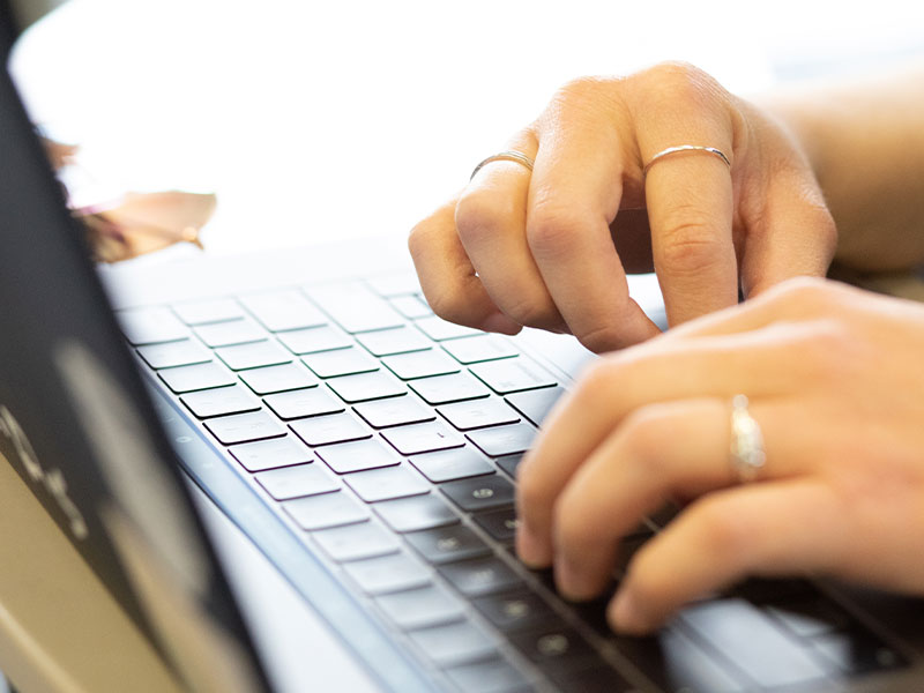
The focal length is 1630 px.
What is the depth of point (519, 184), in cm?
38.1
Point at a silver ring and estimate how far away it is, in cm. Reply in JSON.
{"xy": [745, 441], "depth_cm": 29.4}
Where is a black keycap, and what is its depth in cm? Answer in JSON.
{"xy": [355, 306], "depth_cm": 43.6}
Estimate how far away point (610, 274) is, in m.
0.36
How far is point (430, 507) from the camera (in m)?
0.34
